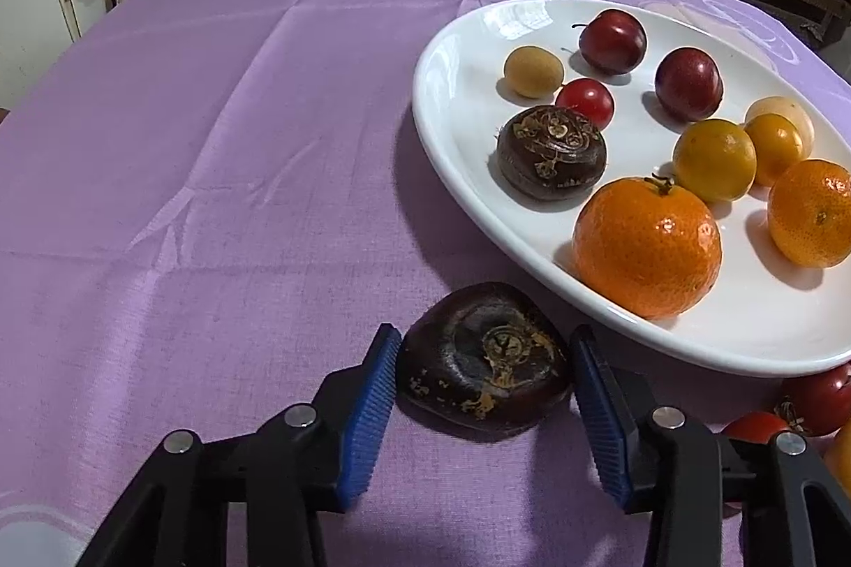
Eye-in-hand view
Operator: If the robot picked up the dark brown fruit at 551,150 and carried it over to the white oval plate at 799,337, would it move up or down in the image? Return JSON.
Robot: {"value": "down"}
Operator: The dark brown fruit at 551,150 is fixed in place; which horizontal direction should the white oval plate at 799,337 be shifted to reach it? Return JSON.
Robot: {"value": "left"}
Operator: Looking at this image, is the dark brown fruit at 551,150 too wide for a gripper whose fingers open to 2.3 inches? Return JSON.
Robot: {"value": false}
